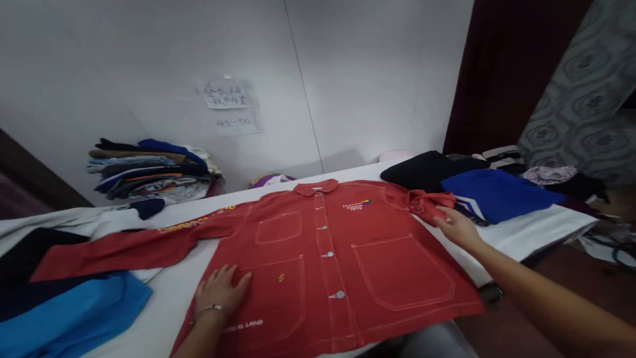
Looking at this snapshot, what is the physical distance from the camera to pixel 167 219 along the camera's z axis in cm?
75.2

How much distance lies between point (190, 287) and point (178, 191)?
2.792 ft

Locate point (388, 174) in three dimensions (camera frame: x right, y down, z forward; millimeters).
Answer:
(338, -26, 864)

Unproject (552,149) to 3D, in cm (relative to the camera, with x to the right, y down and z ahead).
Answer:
(213.3, -36.1, 146.4)

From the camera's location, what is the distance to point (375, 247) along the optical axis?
47.7cm

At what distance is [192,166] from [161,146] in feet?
0.894

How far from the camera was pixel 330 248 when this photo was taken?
507 mm

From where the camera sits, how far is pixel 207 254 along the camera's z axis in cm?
57.1

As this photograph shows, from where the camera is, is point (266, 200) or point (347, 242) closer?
point (347, 242)

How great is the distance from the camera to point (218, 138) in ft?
4.664

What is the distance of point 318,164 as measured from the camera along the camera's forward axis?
1.725 m

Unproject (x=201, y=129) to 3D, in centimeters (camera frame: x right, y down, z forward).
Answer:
(-74.3, -42.0, 135.0)

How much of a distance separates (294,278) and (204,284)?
7.99 inches

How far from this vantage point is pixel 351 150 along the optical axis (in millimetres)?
1727

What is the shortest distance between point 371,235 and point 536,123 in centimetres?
221.1

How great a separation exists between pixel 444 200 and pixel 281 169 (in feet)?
4.376

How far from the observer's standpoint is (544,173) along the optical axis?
4.770ft

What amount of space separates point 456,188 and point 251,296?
27.22 inches

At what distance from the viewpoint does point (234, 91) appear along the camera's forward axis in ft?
4.150
